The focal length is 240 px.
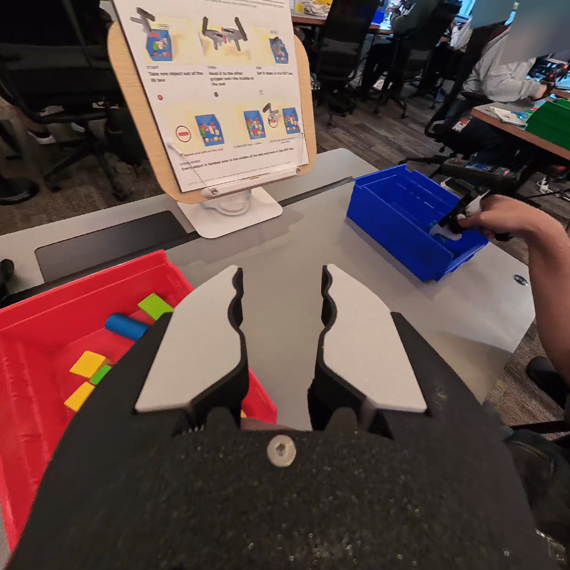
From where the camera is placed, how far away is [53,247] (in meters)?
0.455

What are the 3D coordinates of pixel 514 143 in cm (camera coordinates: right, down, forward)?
(130.9, -80.6, 136.2)

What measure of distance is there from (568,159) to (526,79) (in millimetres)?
787

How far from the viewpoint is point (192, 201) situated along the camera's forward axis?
0.417m

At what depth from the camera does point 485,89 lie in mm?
1589

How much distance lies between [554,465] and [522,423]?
3.358 ft

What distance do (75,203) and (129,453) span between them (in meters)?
1.965

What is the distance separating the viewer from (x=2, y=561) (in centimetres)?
23.6

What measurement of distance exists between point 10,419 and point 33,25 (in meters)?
1.626

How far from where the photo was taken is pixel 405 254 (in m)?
0.549

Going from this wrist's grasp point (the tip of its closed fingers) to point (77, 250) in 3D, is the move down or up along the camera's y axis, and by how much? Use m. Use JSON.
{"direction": "up", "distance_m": 0.056}

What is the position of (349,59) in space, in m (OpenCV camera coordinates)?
(0.651, -2.282, 2.420)

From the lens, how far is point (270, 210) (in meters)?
0.613

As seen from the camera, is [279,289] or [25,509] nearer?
[25,509]

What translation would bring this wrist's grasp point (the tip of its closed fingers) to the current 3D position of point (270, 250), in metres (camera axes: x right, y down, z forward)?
(-0.030, -0.068, 0.392)

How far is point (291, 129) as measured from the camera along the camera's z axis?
482 millimetres

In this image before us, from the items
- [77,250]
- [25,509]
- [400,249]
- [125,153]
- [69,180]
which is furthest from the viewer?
[69,180]

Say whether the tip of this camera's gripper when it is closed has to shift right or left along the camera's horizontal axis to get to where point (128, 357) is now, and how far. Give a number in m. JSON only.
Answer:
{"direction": "left", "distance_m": 0.047}

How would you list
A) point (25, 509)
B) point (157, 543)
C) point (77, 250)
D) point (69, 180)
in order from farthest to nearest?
point (69, 180)
point (77, 250)
point (25, 509)
point (157, 543)

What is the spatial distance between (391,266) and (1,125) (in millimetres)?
2641

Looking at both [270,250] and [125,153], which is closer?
[270,250]

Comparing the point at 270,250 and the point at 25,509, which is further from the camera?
the point at 270,250

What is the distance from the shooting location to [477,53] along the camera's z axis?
1.647 metres

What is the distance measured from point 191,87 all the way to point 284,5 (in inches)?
9.04

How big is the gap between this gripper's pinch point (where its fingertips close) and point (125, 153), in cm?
161.7

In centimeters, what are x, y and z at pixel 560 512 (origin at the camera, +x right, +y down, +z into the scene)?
(36.4, 30.1, 31.6)

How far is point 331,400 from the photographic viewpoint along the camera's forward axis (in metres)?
0.072
